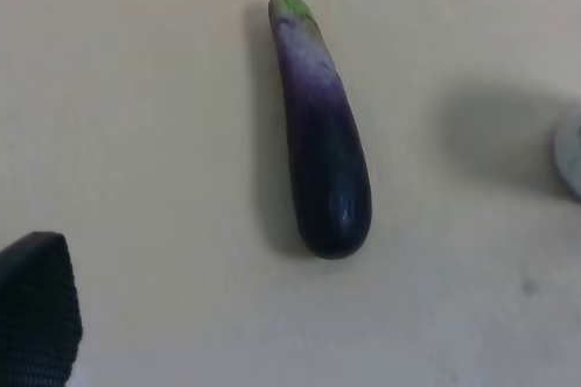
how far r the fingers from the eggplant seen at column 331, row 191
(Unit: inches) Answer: 9.9 in
